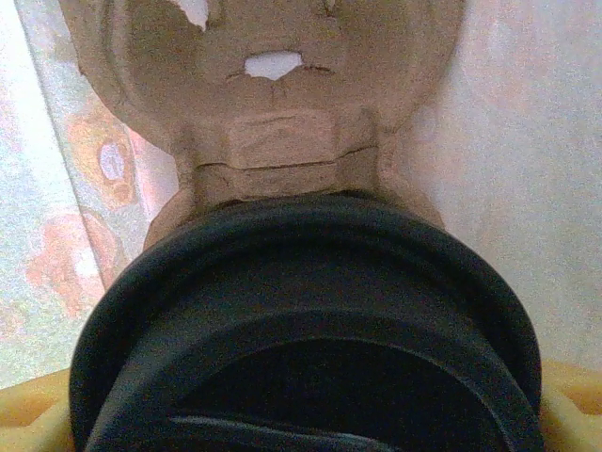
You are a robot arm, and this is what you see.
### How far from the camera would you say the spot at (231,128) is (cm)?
9.6cm.

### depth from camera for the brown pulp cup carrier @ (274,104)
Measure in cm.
10.1cm.

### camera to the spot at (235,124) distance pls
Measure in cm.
9.6cm.

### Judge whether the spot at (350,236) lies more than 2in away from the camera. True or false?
True.

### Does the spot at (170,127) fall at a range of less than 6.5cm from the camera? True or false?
False.

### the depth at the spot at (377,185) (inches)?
4.3in.

